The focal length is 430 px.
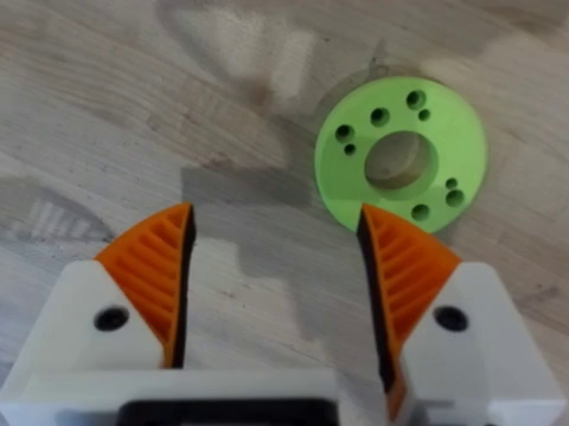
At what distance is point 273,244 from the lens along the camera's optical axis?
26.6 cm

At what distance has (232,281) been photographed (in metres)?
0.277

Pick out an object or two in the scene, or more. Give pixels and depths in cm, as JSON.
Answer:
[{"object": "flat perforated disc", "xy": [402, 150], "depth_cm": 24.2}]

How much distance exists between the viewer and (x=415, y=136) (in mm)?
239

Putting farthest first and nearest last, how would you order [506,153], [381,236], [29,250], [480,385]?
[29,250]
[506,153]
[381,236]
[480,385]

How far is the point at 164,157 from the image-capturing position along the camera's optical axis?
0.806 feet

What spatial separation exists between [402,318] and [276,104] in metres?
0.156

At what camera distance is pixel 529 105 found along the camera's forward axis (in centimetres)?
23.3

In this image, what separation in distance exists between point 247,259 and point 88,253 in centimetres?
10.2

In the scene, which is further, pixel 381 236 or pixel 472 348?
pixel 381 236

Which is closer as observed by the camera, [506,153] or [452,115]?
[452,115]

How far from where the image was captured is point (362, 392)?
31.0 cm

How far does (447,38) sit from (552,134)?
0.260 ft

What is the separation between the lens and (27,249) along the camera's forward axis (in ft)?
0.890

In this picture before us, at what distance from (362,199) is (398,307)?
12.8 cm

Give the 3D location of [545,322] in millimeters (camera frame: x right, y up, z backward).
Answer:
(167, -70, -284)

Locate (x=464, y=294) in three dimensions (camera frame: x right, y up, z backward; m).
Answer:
(0.044, -0.020, -0.107)

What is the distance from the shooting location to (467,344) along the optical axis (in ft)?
0.312
